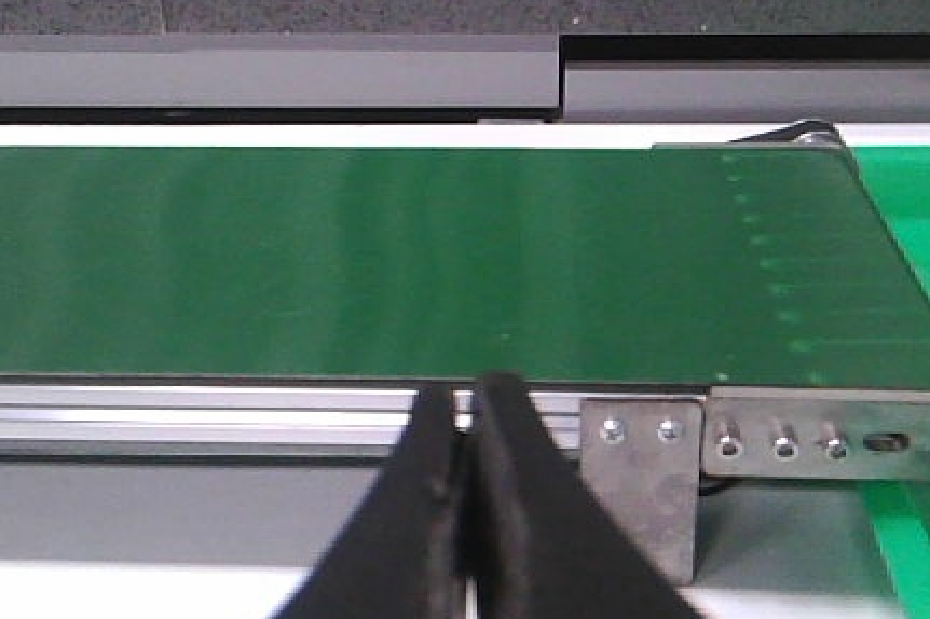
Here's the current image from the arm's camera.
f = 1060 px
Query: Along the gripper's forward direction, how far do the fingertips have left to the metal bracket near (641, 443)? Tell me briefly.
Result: Looking down the gripper's axis, the fingertips are behind the metal bracket near (641, 443) by 6.1in.
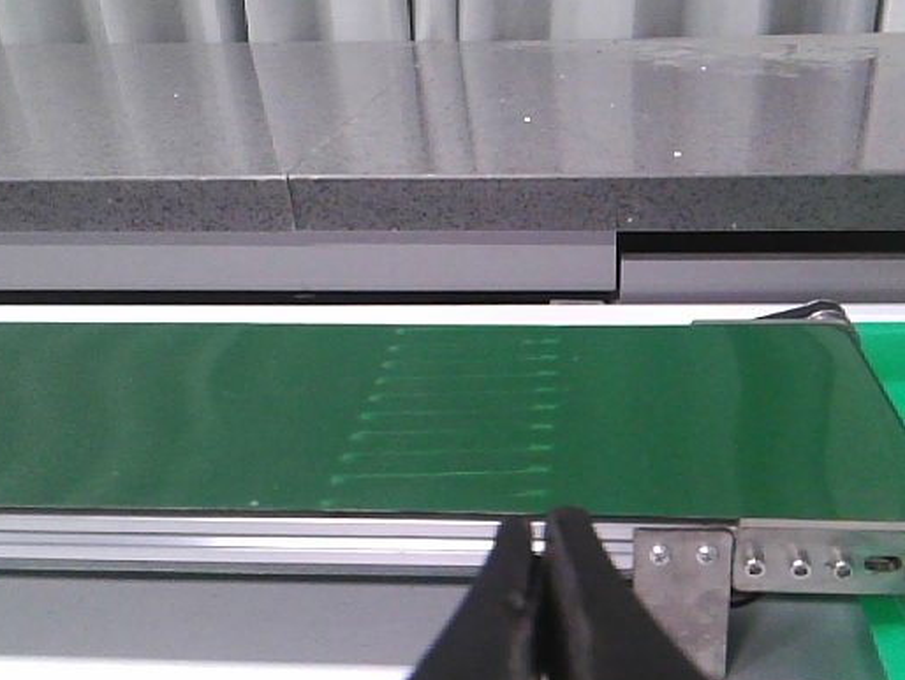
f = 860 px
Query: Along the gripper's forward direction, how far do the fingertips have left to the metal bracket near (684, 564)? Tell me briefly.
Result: Looking down the gripper's axis, the fingertips are behind the metal bracket near (684, 564) by 6.1in.
